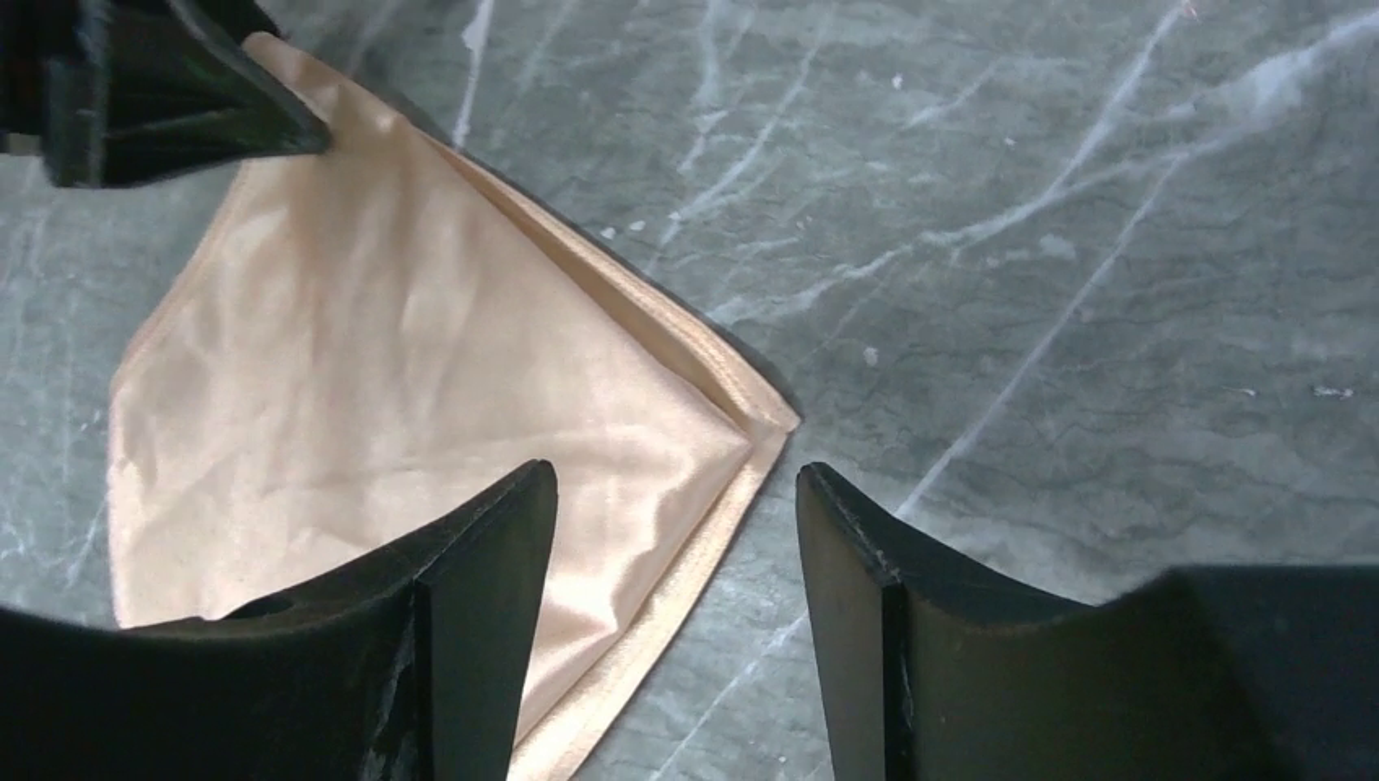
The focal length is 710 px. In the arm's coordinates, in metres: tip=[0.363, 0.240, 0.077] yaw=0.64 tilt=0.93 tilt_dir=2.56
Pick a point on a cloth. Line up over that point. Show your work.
Cloth: pixel (399, 340)
Going straight down, the gripper lands at: (776, 447)
Error right in the image ≈ -0.146 m
Error up in the image ≈ 0.035 m
Image right, in the arm's axes = (cos(yaw), sin(yaw)) = (cos(0.64), sin(0.64)) = (0.802, 0.597)
Image up, in the arm's axes = (-sin(yaw), cos(yaw)) = (-0.597, 0.802)
Move = error right * image right + error up * image up = -0.146 * (0.802, 0.597) + 0.035 * (-0.597, 0.802) = (-0.138, -0.059) m
Goal = tip + move = (0.363, 0.240) + (-0.138, -0.059) = (0.225, 0.181) m
Length of the move = sqrt((-0.138)^2 + (-0.059)^2) = 0.150 m
Already lined up (within 0.02 m)? 0.150 >= 0.02, so no
